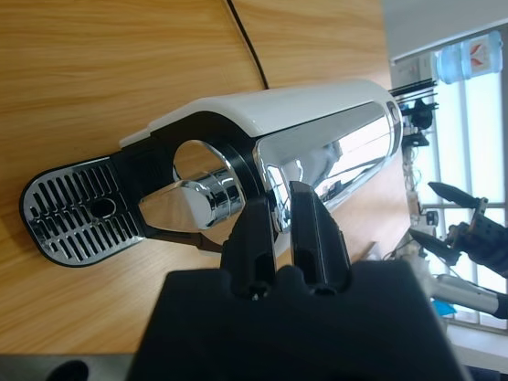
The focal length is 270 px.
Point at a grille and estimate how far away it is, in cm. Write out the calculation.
Position in the image: (79, 217)
Edges: (58, 169), (98, 261)
Size in pixels = √((98 − 58)² + (261 − 169)²) = 100 px
Actual size ≈ 8.2 cm
Distance = focal length × actual size ÷ size in pixels = 270 × 8.2 ÷ 100 = 22.1 cm
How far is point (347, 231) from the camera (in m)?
0.633
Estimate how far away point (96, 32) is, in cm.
25.4
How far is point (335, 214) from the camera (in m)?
0.592
